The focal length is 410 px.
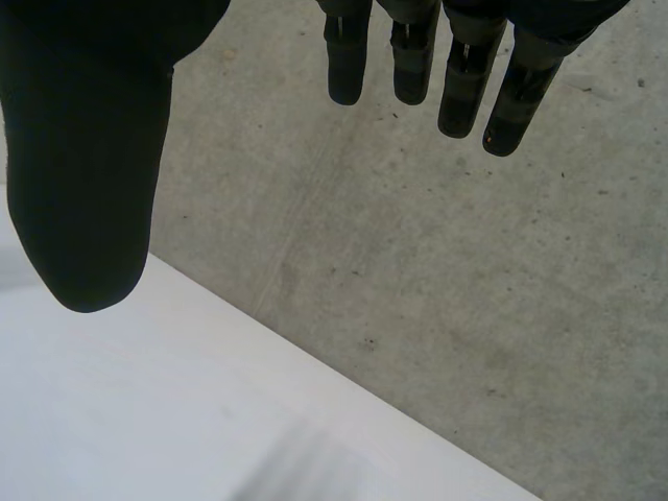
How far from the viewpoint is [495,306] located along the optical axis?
63.0 cm

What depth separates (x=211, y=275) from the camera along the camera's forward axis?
0.78 meters

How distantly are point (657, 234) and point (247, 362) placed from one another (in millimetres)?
611

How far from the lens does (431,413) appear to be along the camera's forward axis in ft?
2.19

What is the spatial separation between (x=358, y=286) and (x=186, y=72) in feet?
1.69

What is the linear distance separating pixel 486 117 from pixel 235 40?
1.506ft

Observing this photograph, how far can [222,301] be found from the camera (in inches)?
29.90

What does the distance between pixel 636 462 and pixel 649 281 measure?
26.3 cm

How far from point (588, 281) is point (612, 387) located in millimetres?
158

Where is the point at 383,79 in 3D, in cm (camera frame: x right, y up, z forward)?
(8.6, 27.0, 66.1)

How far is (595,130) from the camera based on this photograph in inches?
22.67

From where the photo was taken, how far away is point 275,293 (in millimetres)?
742

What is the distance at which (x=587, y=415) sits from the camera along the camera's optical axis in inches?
23.61

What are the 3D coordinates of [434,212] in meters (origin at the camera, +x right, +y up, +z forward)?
(0.165, 0.055, 0.649)

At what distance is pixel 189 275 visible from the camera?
2.593 ft

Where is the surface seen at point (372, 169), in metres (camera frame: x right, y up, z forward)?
(0.068, 0.127, 0.675)

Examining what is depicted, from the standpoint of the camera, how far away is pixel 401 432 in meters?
0.63

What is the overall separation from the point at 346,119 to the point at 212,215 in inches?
11.94
